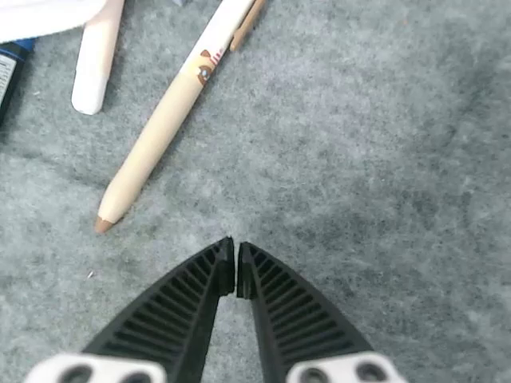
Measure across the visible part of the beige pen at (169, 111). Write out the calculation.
True size ≈ 1.2 cm
Opposite edges: (158, 104), (184, 120)
Size in pixels = √((184 - 158)² + (120 - 104)²) = 31 px
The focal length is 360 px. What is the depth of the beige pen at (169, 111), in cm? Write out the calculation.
Distance from the camera = focal length · true size / size in pixels = 360 · 1.2 / 31 = 13.9 cm
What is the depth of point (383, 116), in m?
0.149
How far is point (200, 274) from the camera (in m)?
0.115
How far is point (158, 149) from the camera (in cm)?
15.3
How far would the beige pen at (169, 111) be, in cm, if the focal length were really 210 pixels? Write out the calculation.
Distance from the camera = focal length · true size / size in pixels = 210 · 1.2 / 31 = 8.1 cm
